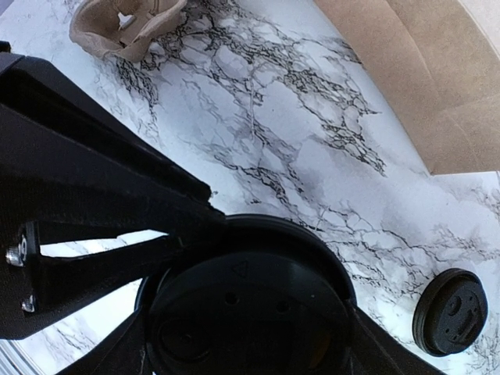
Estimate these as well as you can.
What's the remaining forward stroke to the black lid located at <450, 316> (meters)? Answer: The axial distance from the jaws to the black lid located at <450, 316> is 0.040 meters.
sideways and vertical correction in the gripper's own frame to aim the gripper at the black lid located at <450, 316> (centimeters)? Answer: Aligning the claw with the black lid located at <450, 316> in the gripper's frame takes 18.4 centimeters to the right and 9.2 centimeters down.
